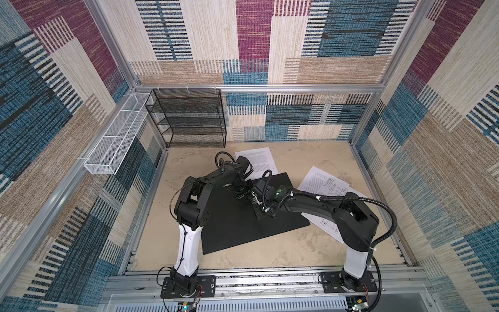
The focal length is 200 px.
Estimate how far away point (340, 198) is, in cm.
52.4
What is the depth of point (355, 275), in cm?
62.5
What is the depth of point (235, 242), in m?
0.85
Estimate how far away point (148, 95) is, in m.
0.91
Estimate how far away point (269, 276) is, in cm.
78.2
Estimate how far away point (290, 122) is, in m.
1.17
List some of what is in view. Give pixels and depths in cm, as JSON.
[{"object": "aluminium front rail", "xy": [395, 284], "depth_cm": 75.2}, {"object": "white wire mesh basket", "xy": [109, 156], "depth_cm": 72.0}, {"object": "black wire mesh shelf", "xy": [184, 118], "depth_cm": 112.6}]
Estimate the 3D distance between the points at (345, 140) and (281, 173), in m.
0.51
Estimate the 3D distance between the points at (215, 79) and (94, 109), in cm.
50.2
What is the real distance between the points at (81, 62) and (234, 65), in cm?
55.5
